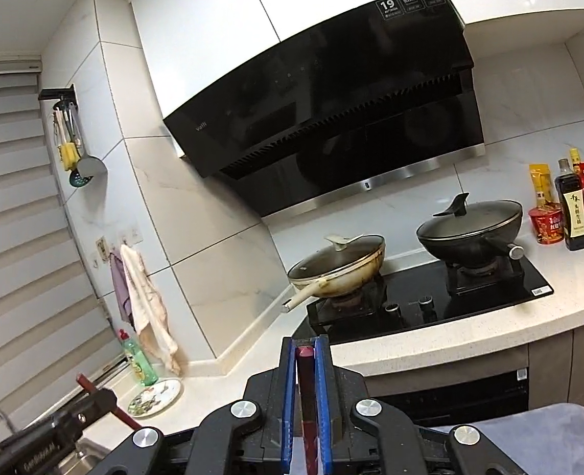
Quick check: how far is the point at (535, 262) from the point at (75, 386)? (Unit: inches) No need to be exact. about 60 inches
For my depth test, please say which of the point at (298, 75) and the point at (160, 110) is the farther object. the point at (160, 110)
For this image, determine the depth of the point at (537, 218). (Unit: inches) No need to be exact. about 31 inches
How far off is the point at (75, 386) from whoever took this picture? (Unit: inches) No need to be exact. about 32 inches
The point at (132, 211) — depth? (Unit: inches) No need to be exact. about 33 inches
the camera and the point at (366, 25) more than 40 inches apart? nope
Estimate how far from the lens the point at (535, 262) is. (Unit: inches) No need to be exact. about 28 inches
